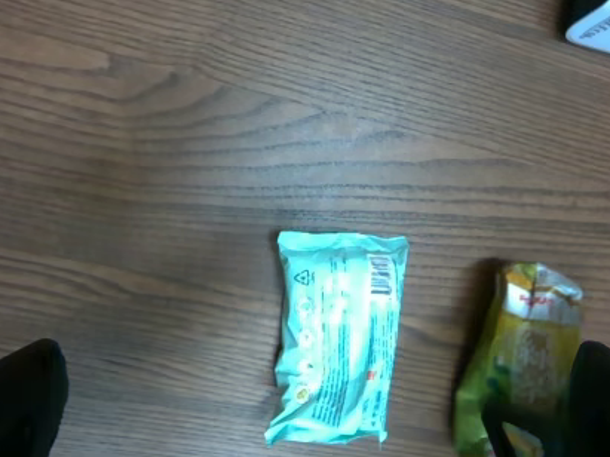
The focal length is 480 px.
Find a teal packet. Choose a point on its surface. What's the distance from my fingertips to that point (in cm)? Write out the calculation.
Where the fingertips would meet: pixel (307, 368), depth ≈ 9.5 cm
Teal packet: pixel (343, 267), depth ≈ 29.0 cm
Ahead = object depth - fingertip depth = 29.0 - 9.5 = 19.5 cm
Right of the fingertips ≈ 2.0 cm
Down from the fingertips ≈ 0.8 cm
Distance = √(ahead² + right² + down²) = √(19.5² + 2.0² + 0.8²) = 19.6 cm
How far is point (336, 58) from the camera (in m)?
0.307
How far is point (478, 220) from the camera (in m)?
0.330
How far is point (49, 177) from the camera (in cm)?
27.8
